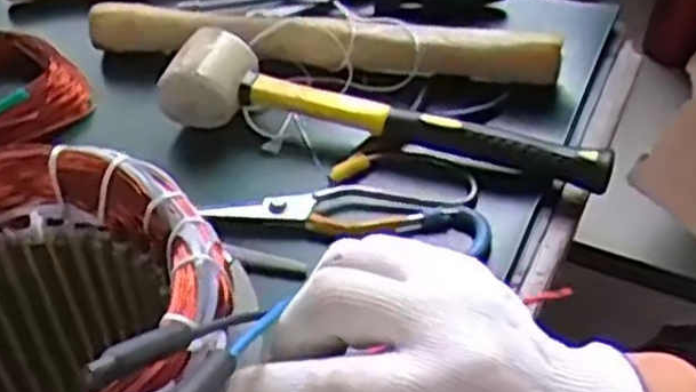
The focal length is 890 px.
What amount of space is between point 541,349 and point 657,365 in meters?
0.073

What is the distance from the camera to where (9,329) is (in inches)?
13.47

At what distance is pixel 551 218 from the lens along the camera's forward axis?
550mm

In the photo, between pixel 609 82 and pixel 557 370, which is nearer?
pixel 557 370

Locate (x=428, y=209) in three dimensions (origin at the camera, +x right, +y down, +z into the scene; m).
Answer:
(0.048, 0.008, 0.535)

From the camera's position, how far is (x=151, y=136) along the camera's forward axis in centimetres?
62.1

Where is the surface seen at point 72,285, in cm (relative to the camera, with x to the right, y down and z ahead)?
(-10.4, 3.4, 33.8)

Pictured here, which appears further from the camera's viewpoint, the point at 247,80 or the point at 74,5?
the point at 74,5

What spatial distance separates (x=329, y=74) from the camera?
639 mm

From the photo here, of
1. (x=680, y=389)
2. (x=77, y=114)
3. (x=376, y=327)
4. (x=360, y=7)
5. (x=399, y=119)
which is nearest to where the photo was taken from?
(x=376, y=327)

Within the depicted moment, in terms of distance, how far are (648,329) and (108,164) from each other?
1.951 feet

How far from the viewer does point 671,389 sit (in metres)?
0.316

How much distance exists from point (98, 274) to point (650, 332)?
0.572 metres

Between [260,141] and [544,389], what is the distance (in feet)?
1.191

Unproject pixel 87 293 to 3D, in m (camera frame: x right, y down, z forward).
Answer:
(-0.099, 0.037, 0.340)

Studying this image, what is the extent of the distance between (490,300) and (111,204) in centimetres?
13.5

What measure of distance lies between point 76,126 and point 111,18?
82 millimetres

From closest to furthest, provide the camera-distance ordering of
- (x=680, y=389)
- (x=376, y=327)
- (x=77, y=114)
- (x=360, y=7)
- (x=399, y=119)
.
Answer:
(x=376, y=327) < (x=680, y=389) < (x=399, y=119) < (x=77, y=114) < (x=360, y=7)

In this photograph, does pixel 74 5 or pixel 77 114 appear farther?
pixel 74 5

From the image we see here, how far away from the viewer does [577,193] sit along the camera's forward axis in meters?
0.564

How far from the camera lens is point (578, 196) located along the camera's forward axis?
22.23 inches

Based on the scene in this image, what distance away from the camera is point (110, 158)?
309 millimetres

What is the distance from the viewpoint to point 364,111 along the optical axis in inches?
22.58
